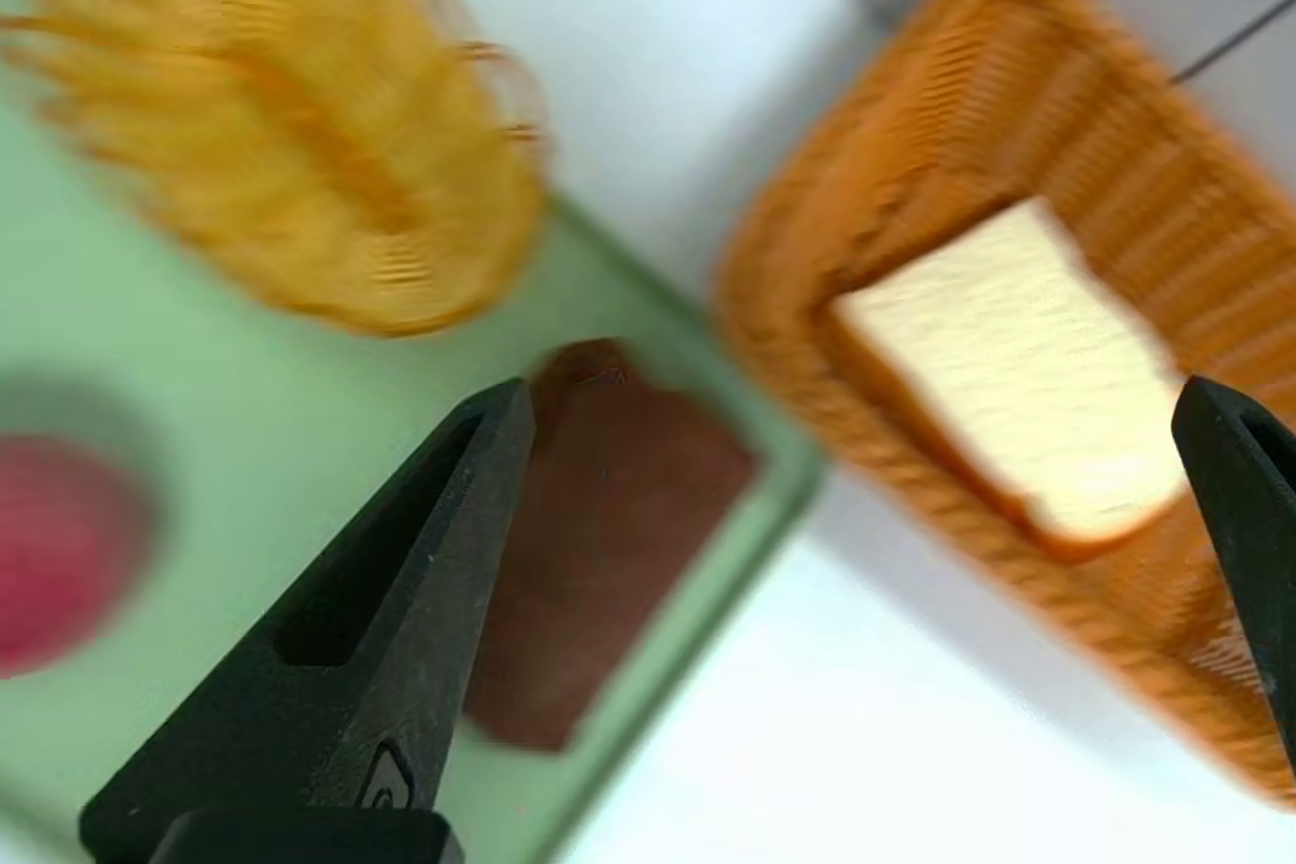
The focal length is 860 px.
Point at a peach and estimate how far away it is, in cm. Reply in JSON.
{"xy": [19, 554], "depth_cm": 21.5}
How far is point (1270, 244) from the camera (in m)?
0.342
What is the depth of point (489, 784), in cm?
30.0
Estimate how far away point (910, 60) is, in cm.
29.3
